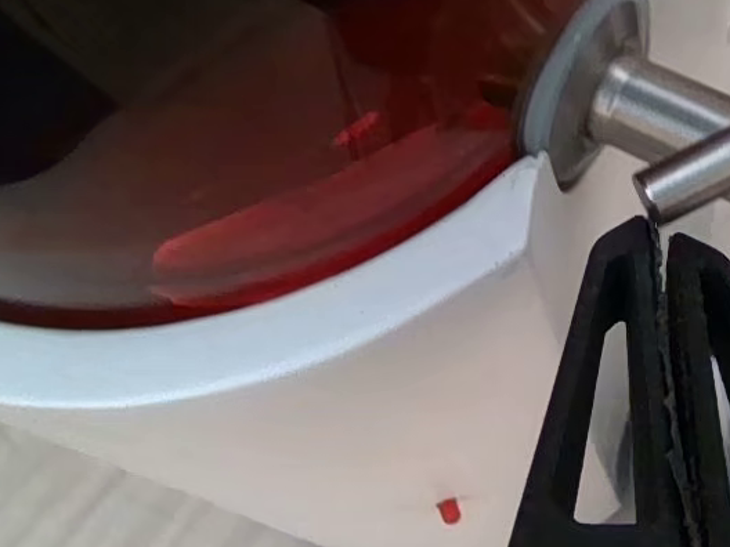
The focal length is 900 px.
[INFO] pixel x=86, y=267 or the small metal lever at pixel x=709, y=169 in front: the small metal lever at pixel x=709, y=169
[INFO] farther from camera (pixel x=347, y=524 vs pixel x=639, y=119): pixel x=347, y=524
[INFO] less depth (pixel x=357, y=456 vs pixel x=123, y=265): pixel x=123, y=265
[INFO] range pixel x=357, y=456 to the small metal lever at pixel x=709, y=169: 10.1 cm
[INFO] pixel x=404, y=147 depth from viewpoint: 13.4 cm
[INFO] depth reading for pixel x=174, y=245: 13.6 cm
[INFO] Euclidean distance pixel x=174, y=245 to pixel x=639, y=119: 7.3 cm
[INFO] pixel x=347, y=524 to pixel x=404, y=147 dist: 13.6 cm
